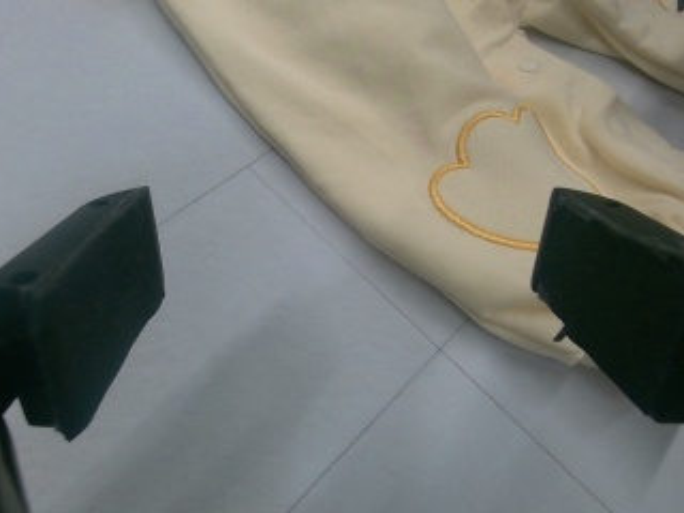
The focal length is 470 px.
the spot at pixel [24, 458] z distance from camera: 11.7 centimeters
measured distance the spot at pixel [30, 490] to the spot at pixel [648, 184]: 20.6 centimeters
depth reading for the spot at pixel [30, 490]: 11.4 centimeters
